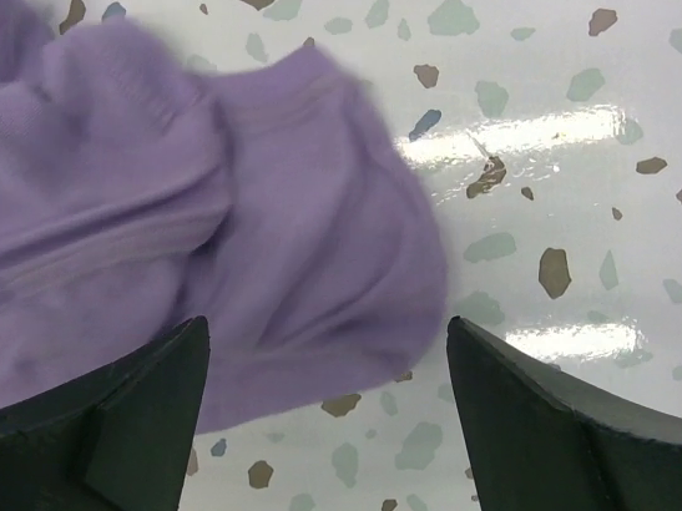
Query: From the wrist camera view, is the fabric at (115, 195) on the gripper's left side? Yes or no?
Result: yes
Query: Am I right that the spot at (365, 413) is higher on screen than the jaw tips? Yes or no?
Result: no
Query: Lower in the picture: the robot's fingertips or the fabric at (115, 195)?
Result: the robot's fingertips
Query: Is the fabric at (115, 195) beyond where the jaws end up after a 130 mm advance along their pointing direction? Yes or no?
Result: no
